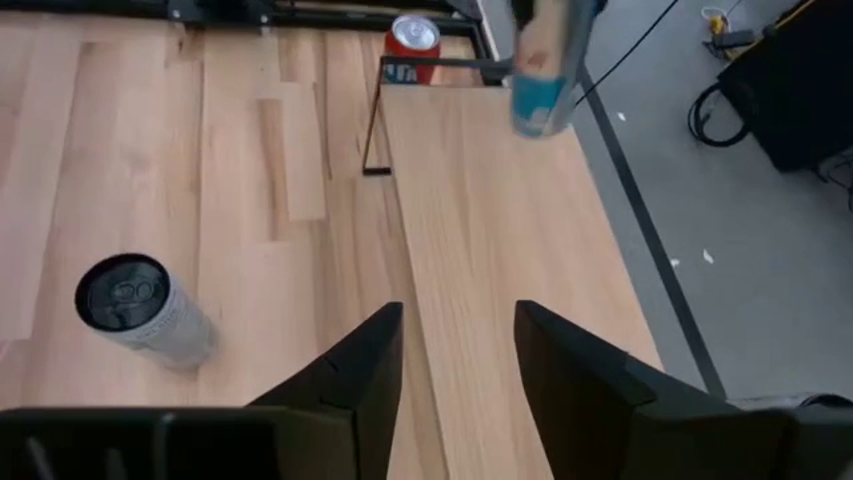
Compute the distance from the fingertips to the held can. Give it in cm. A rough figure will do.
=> I estimate 27 cm.
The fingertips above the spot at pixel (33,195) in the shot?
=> No.
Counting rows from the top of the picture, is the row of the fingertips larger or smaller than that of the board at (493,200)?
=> The row number is larger for the fingertips.
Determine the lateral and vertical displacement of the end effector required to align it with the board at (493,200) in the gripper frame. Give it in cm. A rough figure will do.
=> Go 5 cm to the right and 4 cm down.
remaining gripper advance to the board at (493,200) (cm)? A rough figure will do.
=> Approximately 28 cm.
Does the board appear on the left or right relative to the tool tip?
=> Right, judging by the image.
